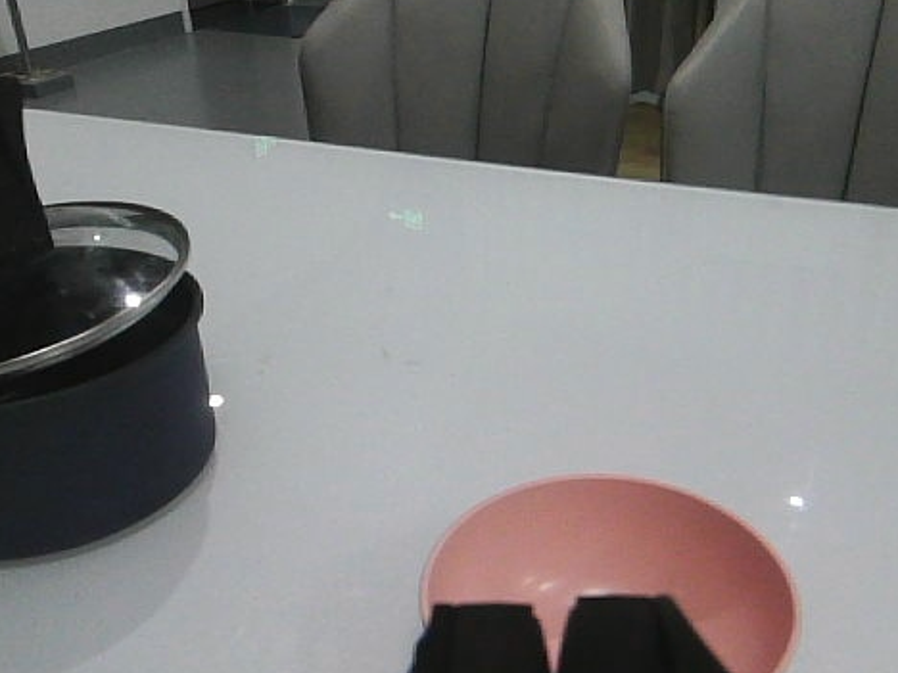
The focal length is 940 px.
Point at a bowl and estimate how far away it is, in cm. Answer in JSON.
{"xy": [551, 541], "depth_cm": 39.5}
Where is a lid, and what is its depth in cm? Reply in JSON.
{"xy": [20, 319], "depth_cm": 41.3}
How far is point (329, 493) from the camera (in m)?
0.475
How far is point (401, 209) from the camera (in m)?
0.817
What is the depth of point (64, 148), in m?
0.937
